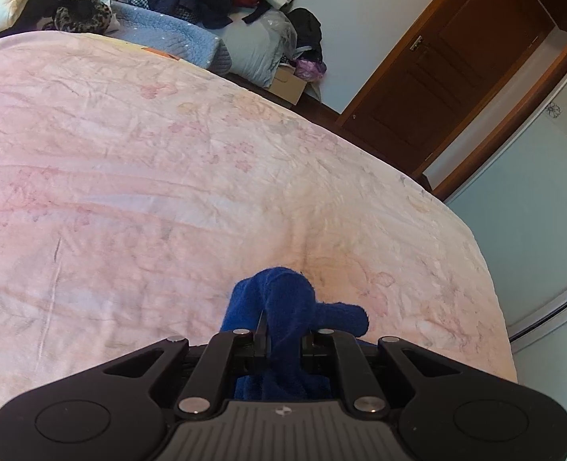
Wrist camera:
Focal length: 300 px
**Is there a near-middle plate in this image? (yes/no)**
no

**Where in the image can you see a pink floral bedspread?**
166,171

**How far into the scene is the spot at pixel 268,86, counting from the camera?**
163.8 centimeters

**For this image, determine the depth of the spot at pixel 59,99.**
27.8 centimeters

